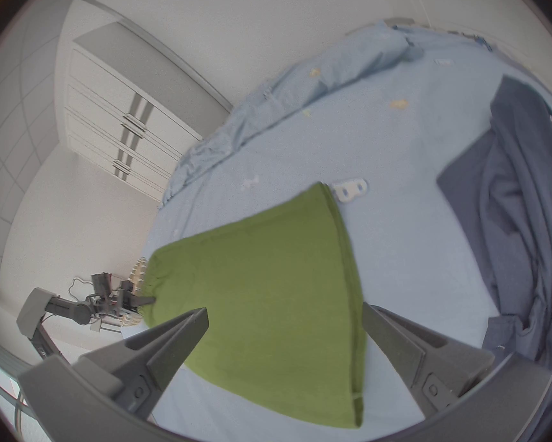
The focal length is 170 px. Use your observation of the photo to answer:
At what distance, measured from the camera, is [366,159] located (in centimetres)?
20.5

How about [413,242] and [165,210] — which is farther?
[165,210]

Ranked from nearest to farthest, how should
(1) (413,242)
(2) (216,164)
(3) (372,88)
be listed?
(1) (413,242) → (3) (372,88) → (2) (216,164)

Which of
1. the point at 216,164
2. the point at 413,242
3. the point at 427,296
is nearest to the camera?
the point at 427,296

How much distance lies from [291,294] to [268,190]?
201 mm

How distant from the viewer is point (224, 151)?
588mm

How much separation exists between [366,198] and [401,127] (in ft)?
0.446

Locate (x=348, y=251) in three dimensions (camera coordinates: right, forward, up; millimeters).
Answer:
(76, 165, -32)

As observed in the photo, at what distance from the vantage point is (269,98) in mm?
475

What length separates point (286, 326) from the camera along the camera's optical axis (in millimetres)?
151

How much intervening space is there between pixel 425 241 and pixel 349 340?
115mm

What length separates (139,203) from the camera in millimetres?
2048

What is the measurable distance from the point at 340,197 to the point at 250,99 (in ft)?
2.023

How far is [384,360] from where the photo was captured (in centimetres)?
9.5

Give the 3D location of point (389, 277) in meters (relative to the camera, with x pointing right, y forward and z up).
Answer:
(0.104, 0.129, -0.051)

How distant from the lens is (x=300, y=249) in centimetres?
20.0

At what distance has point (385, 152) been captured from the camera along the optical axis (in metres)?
0.189

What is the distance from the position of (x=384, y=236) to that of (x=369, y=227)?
0.065 ft

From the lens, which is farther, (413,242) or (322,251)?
(322,251)

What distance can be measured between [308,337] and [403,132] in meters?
0.284

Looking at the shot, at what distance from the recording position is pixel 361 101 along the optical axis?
0.272m

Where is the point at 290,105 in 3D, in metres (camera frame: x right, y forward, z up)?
(0.039, 0.418, 0.328)

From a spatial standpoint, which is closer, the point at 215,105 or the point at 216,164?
the point at 216,164
